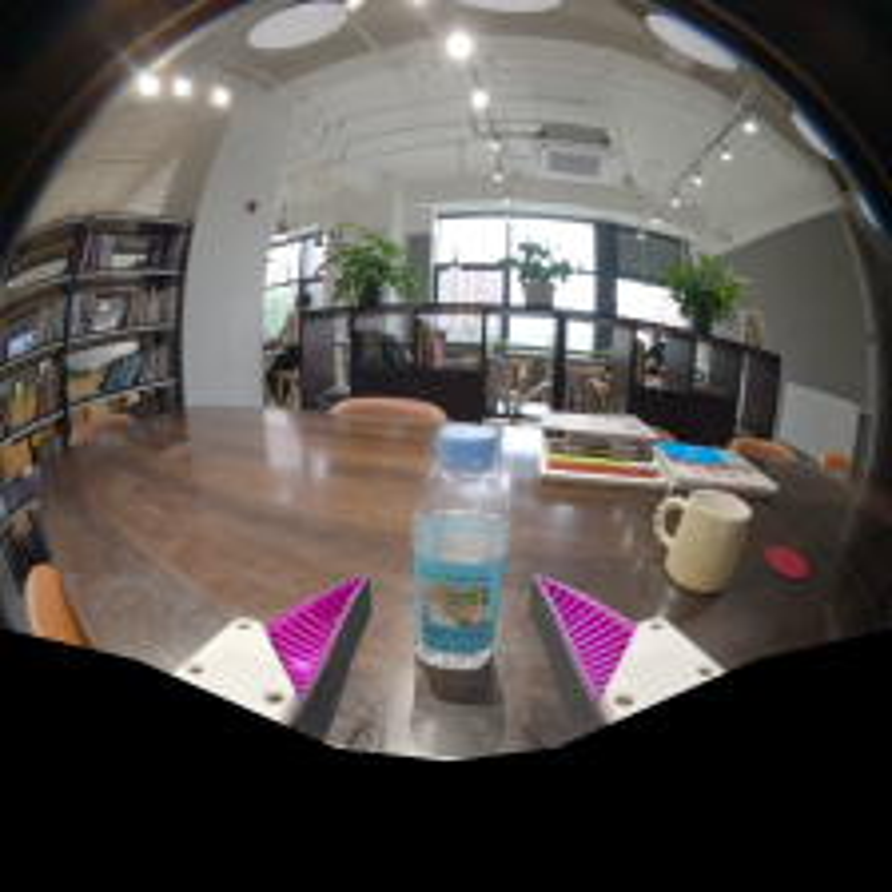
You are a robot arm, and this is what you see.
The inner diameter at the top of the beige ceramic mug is 7.2 centimeters.
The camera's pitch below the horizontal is 16°.
